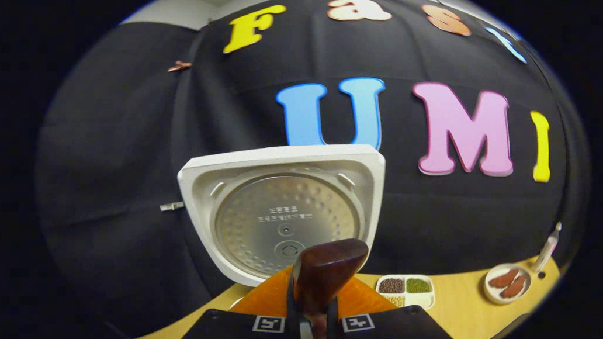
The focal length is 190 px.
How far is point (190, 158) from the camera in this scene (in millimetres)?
633

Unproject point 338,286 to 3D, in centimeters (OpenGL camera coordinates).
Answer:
(1.7, -6.4, -7.2)

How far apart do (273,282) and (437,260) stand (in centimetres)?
65.4

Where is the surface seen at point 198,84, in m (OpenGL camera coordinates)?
(-0.420, 0.402, -0.599)

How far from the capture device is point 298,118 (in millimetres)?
532

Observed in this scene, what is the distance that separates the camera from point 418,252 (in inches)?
18.50

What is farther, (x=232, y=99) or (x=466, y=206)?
(x=232, y=99)

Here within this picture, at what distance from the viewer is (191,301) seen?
1.757 feet

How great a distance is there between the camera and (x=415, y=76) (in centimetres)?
41.2

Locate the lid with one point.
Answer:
[283, 214]

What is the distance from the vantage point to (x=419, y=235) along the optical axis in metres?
0.468

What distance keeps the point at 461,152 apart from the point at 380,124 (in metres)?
0.278

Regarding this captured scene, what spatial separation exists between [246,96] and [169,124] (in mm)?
381

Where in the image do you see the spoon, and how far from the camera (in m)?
(323,272), 0.067 m

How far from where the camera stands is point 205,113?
0.602m

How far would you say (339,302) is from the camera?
0.077 m

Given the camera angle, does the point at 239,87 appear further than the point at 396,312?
Yes

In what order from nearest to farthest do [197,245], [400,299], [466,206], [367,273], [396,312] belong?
[396,312]
[400,299]
[466,206]
[367,273]
[197,245]

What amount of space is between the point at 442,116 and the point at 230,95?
2.239 ft
